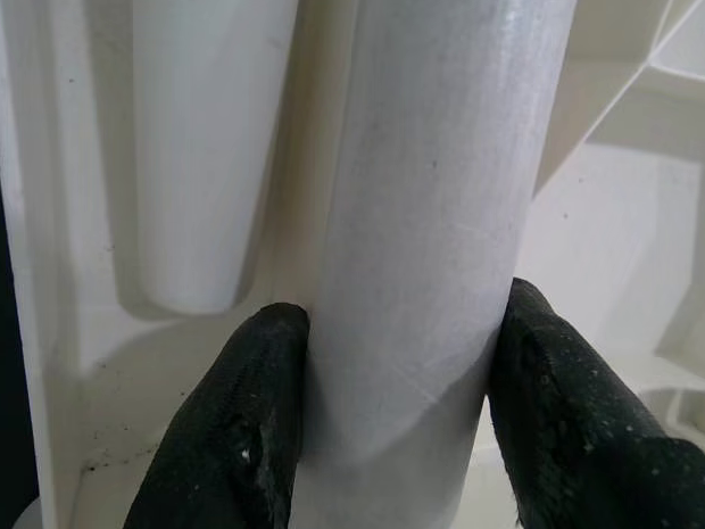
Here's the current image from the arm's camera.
**please estimate depth for the white table leg at x=437, y=198
Measure in cm.**
6.9 centimeters

**From this vantage point, how far off is the spot at x=407, y=32? Measure in cm.**
6.5 centimeters

**What's the depth of the spot at x=383, y=18 in this frame? Measure in cm.**
6.7 centimeters

